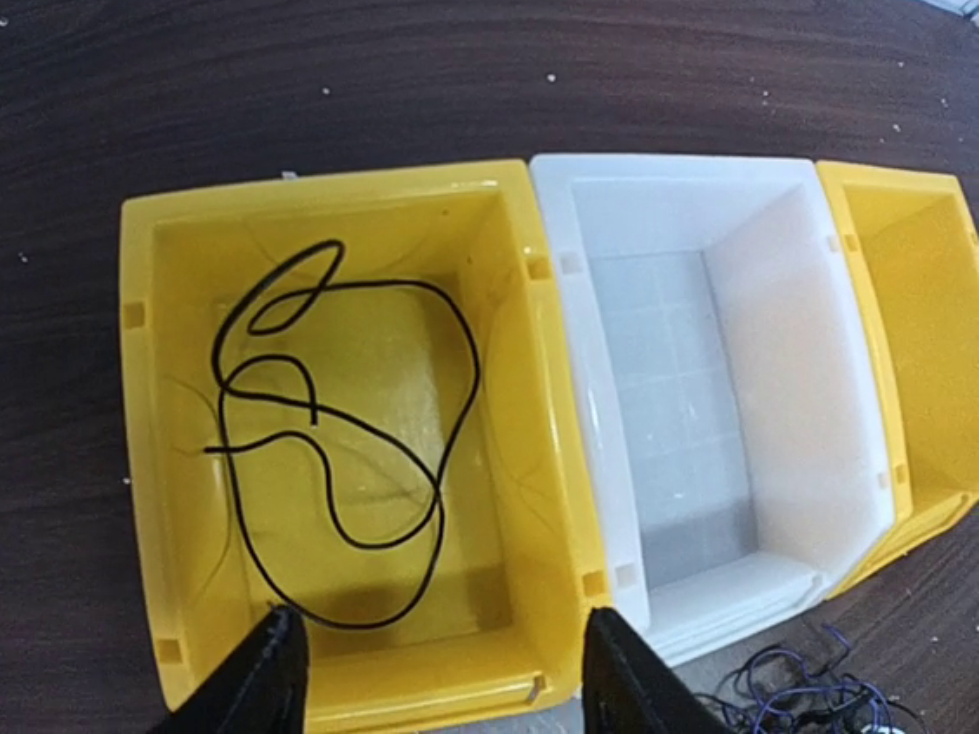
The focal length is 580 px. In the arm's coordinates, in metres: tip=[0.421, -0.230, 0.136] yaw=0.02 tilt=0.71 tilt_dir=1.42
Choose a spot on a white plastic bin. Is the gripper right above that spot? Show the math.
White plastic bin: at (722, 365)
Spot straight below the gripper: (397, 559)
Gap right in the image ≈ 0.146 m
Gap up in the image ≈ 0.080 m
Image right, in the arm's axes = (cos(yaw), sin(yaw)) = (cos(0.02), sin(0.02)) = (1.000, 0.020)
Image up, in the arm's axes = (-sin(yaw), cos(yaw)) = (-0.020, 1.000)
Move = gap right × image right + gap up × image up = 0.146 × (1.000, 0.020) + 0.080 × (-0.020, 1.000) = (0.144, 0.083) m
Goal = tip + move = (0.421, -0.230) + (0.144, 0.083) = (0.565, -0.147) m
Distance to move = √(0.144² + 0.083²) = 0.166 m
Lined up (within 0.02 m)? 0.166 ≥ 0.02, so no
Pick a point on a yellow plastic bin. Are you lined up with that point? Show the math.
Yellow plastic bin: at (903, 222)
Spot straight below the gripper: (397, 559)
Gap right in the image ≈ 0.260 m
Gap up in the image ≈ 0.150 m
Image right, in the arm's axes = (cos(yaw), sin(yaw)) = (cos(0.02), sin(0.02)) = (1.000, 0.020)
Image up, in the arm's axes = (-sin(yaw), cos(yaw)) = (-0.020, 1.000)
Move = gap right × image right + gap up × image up = 0.260 × (1.000, 0.020) + 0.150 × (-0.020, 1.000) = (0.257, 0.155) m
Goal = tip + move = (0.421, -0.230) + (0.257, 0.155) = (0.678, -0.075) m
Distance to move = √(0.257² + 0.155²) = 0.300 m
Lined up (within 0.02 m)? 0.300 ≥ 0.02, so no
